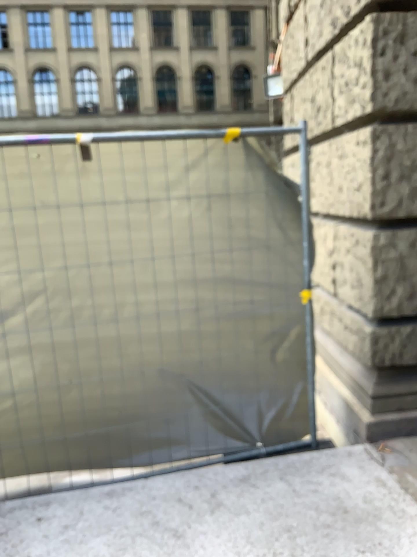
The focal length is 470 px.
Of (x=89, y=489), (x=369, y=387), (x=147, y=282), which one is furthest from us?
(x=147, y=282)

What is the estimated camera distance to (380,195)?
234 cm

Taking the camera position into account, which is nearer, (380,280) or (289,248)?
(380,280)

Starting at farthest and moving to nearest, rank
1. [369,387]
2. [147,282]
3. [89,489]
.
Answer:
[147,282] > [369,387] > [89,489]

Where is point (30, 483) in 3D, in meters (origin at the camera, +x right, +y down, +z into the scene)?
(-0.92, 1.06, 2.42)

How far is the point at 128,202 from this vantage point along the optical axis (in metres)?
2.53

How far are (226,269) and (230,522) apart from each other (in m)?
1.31

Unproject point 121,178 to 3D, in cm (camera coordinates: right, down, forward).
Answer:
(-46, -51, 245)

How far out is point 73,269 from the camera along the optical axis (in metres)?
2.64

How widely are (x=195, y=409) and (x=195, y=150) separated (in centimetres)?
150

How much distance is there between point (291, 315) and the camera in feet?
9.02

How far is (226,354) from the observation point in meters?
2.90

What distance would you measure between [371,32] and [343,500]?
7.09ft

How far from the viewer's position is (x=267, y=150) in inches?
99.3

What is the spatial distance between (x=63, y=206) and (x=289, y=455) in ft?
5.77

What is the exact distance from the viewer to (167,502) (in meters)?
2.14

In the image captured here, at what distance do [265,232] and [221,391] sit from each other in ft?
3.37

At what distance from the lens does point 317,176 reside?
3.10 meters

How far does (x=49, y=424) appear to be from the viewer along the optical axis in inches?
112

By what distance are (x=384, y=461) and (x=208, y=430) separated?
995 mm

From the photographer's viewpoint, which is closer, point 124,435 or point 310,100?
point 124,435

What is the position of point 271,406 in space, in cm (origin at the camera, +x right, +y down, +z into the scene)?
(38, 79, 285)

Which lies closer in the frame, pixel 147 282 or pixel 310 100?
pixel 147 282
